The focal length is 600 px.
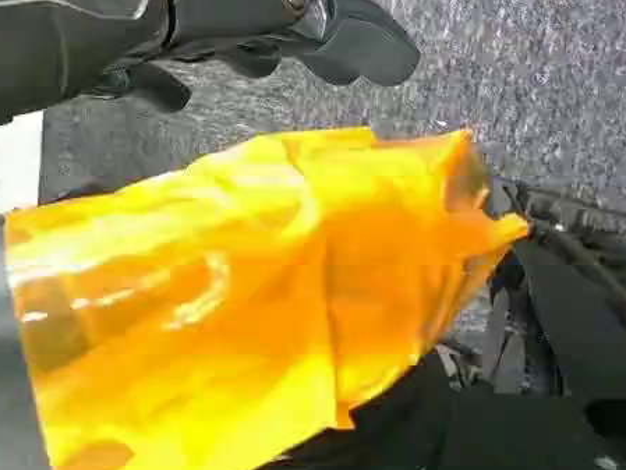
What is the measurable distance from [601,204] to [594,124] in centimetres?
7.5

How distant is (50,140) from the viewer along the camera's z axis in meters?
1.041

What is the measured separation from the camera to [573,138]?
591 millimetres

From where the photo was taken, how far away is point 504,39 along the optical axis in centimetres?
61.0

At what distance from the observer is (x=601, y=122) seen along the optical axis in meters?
0.577

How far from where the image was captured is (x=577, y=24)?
57.4cm

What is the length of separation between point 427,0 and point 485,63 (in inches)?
3.71

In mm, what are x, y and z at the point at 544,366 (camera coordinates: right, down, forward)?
(115, 66, 313)

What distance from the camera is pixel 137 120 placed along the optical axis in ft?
2.976

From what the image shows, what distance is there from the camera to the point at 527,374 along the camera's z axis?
319 millimetres

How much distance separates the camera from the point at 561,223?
583 mm

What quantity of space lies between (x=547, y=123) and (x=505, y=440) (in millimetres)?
454

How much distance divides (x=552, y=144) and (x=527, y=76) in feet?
0.234

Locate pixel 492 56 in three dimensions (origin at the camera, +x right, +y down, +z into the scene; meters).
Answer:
(0.179, -0.179, 0.617)

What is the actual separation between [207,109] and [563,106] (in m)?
0.455

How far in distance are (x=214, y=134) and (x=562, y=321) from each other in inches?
23.22

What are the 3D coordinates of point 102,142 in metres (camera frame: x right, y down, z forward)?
(-0.348, -0.152, 0.963)

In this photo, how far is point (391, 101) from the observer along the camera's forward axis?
26.77 inches
